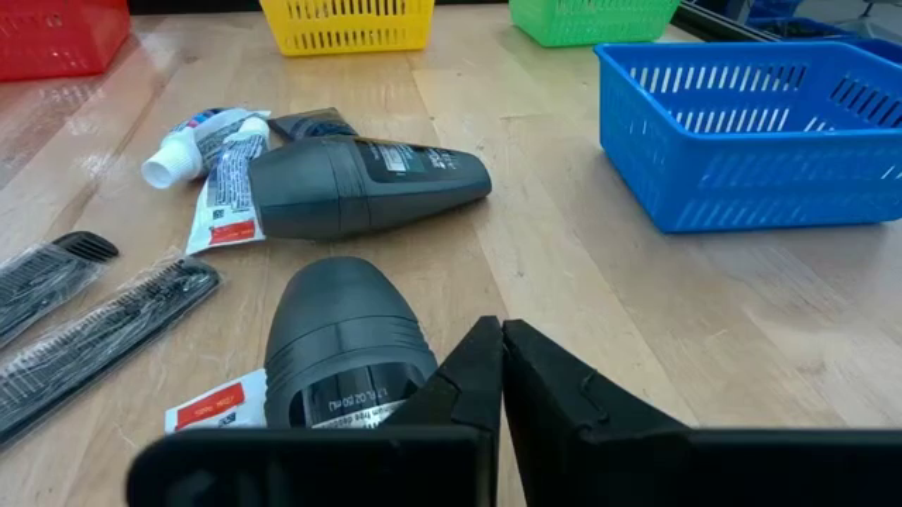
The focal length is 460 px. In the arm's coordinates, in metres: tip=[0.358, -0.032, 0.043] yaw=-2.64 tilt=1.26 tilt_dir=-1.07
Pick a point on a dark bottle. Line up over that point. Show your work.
Dark bottle: pixel (402, 378)
Going straight down, the gripper lands at: (487, 449)
Gap right in the picture ≈ -0.023 m
Gap up in the picture ≈ -0.006 m (measured parallel to the ground, though from here the point appears above the landing spot)
Picture right, in the arm's axes = (cos(yaw), sin(yaw)) = (cos(-2.64), sin(-2.64)) = (-0.877, -0.481)
Picture up, in the arm's axes = (-sin(yaw), cos(yaw)) = (0.481, -0.877)
Move = gap right × picture right + gap up × picture up = -0.023 × (-0.877, -0.481) + (-0.006) × (0.481, -0.877) = (0.017, 0.016) m
Target = tip + move = (0.358, -0.032) + (0.017, 0.016) = (0.375, -0.016) m
Distance to move = √(0.017² + 0.016²) = 0.023 m
Lined up to begin with (within 0.02 m)? 0.023 ≥ 0.02, so no
